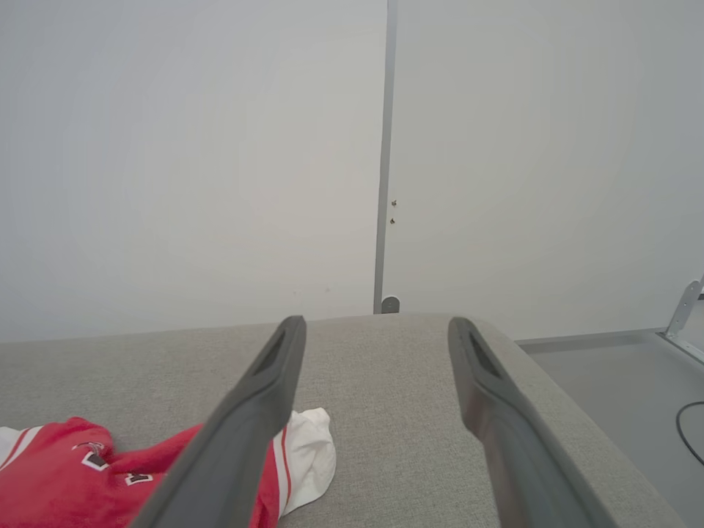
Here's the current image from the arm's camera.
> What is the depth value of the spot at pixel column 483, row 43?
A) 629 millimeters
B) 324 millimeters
A)
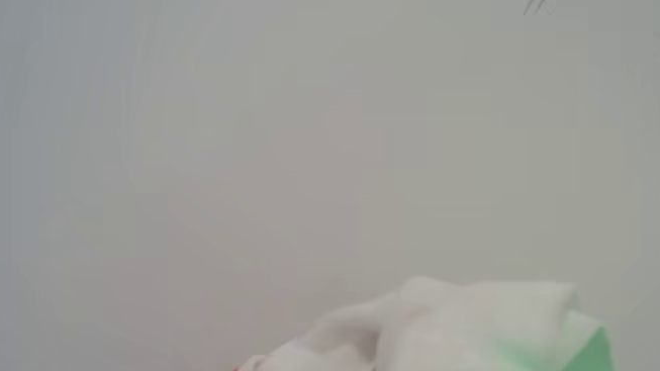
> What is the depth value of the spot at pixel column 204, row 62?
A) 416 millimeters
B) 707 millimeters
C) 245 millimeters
A)
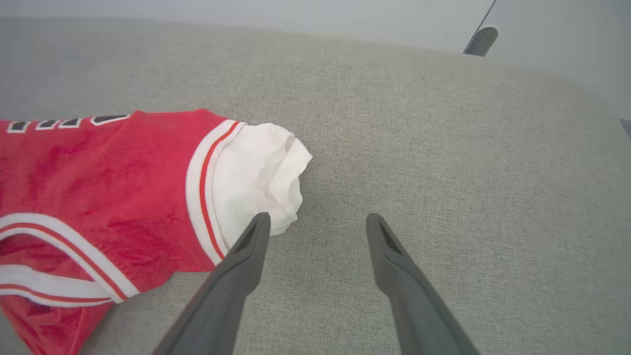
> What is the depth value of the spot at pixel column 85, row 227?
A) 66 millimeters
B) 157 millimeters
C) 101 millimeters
B)
